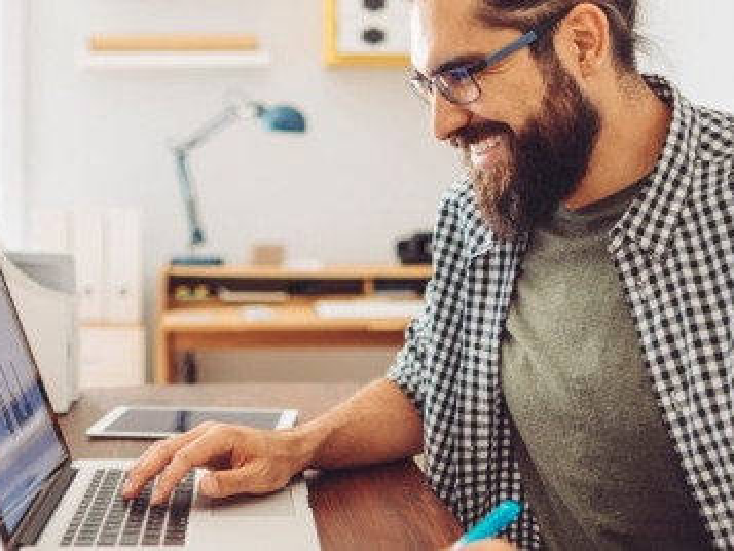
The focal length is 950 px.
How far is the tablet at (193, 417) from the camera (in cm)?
133.1
